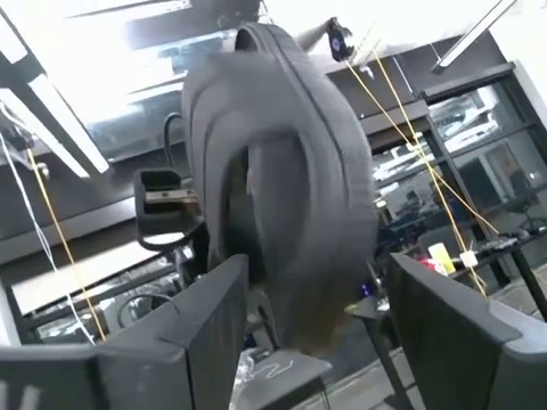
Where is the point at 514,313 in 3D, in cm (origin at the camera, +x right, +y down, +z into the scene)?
(4.6, 2.1, 6.8)

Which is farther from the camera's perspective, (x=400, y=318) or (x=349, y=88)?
(x=349, y=88)

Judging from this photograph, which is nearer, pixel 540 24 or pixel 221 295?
pixel 221 295

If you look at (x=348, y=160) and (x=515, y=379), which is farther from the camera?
(x=348, y=160)

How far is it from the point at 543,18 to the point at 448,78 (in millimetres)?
1410

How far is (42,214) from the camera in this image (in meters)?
3.129

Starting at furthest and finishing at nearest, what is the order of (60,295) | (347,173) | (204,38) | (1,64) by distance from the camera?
(60,295) → (204,38) → (1,64) → (347,173)

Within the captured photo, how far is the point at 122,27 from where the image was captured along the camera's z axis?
7.413 ft

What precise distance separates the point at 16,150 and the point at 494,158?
492.0cm

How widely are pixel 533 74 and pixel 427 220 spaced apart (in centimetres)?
241.5

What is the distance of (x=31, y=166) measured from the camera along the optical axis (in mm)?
3119

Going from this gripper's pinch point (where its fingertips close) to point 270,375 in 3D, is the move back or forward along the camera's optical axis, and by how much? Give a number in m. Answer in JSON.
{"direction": "forward", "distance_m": 1.127}

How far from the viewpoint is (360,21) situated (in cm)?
336.7

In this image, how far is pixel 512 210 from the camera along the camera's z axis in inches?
168.83

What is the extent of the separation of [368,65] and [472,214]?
206.6 centimetres

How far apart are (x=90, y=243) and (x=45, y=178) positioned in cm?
66.9

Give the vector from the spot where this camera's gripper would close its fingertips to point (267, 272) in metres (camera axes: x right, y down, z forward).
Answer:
(-0.017, 0.003, 0.015)

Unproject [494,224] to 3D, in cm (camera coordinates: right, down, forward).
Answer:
(257.5, 23.4, 420.7)

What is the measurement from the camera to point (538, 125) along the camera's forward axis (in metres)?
4.564

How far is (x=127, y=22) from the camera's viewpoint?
2242 mm

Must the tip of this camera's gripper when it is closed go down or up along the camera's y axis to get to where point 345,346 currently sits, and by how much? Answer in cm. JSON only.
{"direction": "down", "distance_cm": 137.0}

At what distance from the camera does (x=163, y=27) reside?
2401mm

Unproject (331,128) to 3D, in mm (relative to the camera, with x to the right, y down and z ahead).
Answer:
(16, -21, 103)

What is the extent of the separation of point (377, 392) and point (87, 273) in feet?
8.762

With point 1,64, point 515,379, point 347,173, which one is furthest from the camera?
point 1,64

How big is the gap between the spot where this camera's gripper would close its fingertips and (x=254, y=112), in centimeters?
5.3

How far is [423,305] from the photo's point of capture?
82 mm
